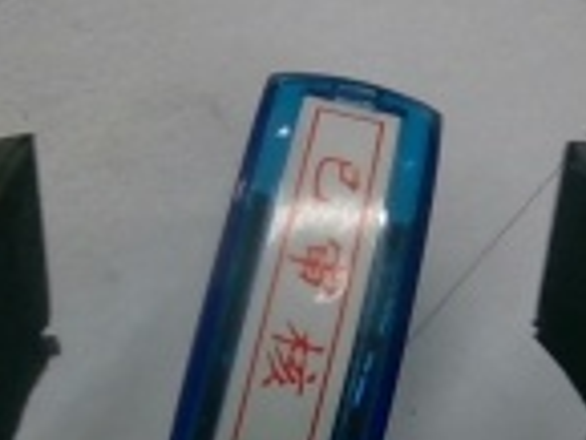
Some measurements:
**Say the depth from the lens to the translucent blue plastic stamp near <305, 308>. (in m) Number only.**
0.080

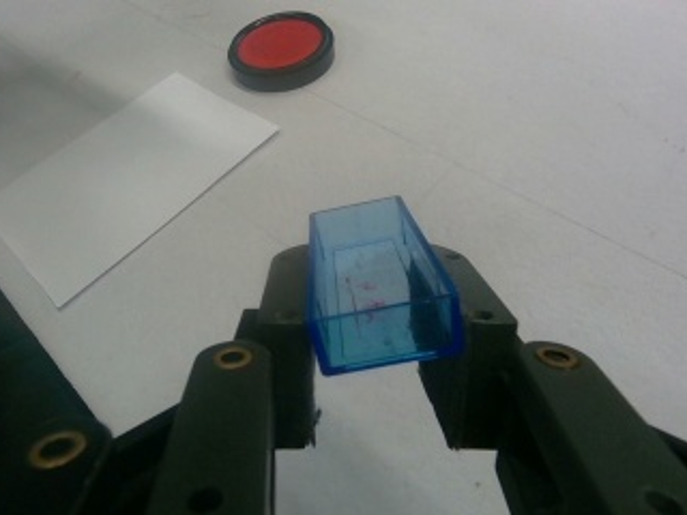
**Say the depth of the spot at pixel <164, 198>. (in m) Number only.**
0.247

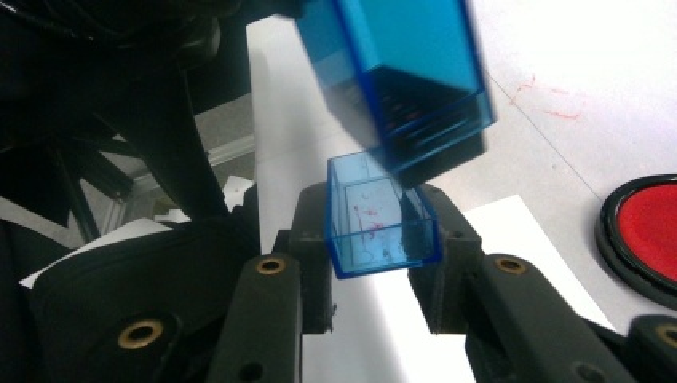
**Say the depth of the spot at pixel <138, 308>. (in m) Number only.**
0.213

